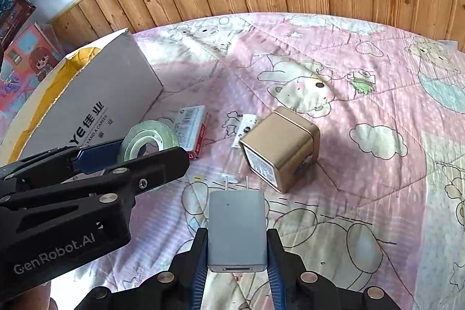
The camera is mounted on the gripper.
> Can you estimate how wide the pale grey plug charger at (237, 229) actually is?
about 3.0 cm
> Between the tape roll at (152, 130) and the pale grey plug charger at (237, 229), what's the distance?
about 8.5 cm
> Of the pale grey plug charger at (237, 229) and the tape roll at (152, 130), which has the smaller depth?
the pale grey plug charger
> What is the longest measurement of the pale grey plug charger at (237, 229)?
about 4.3 cm
